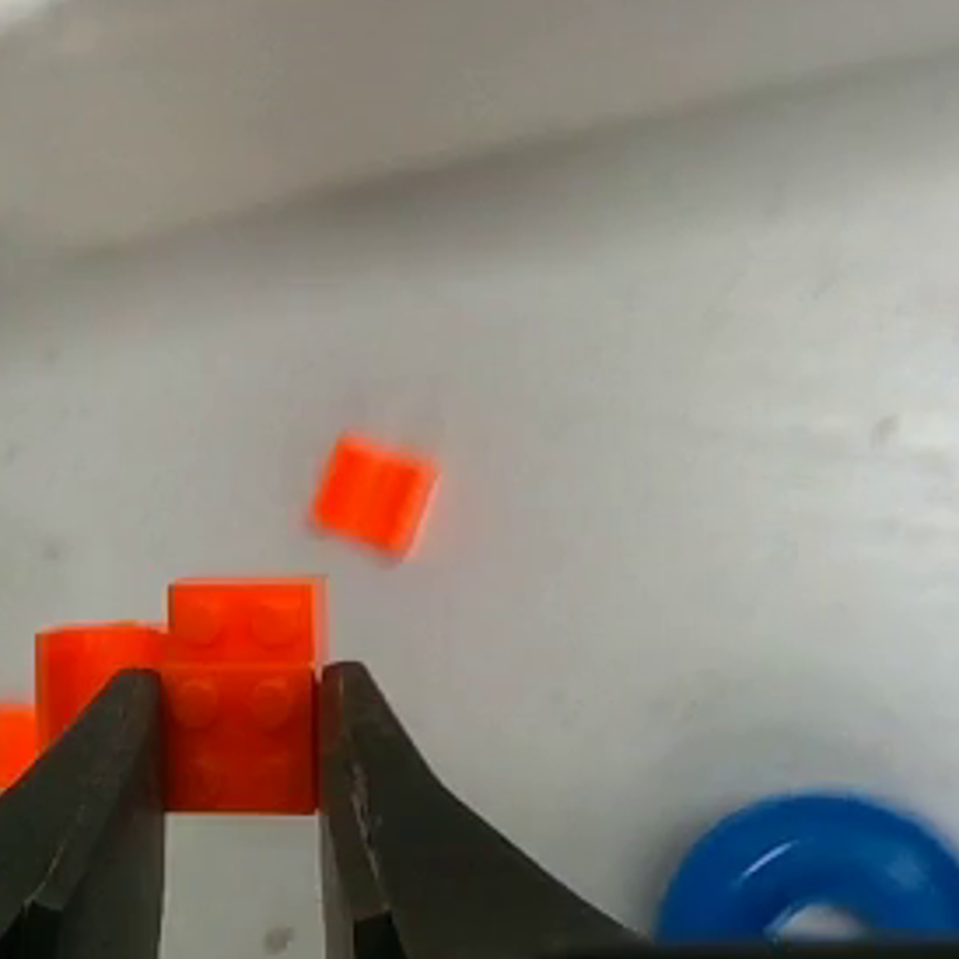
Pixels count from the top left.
<question>How wide must the gripper open to fit around the orange lego at (376, 488)? A rough figure will do.</question>
<answer>0.02 meters.</answer>
<question>Which lies at a shorter distance from the camera: the orange lego at (376, 488) or the orange brick at (229, 621)?
1) the orange lego 2) the orange brick</question>
<answer>2</answer>
<question>Next, the distance between the orange lego at (376, 488) and the orange brick at (229, 621).
1) 0.15 meters 2) 0.09 meters</question>
<answer>2</answer>
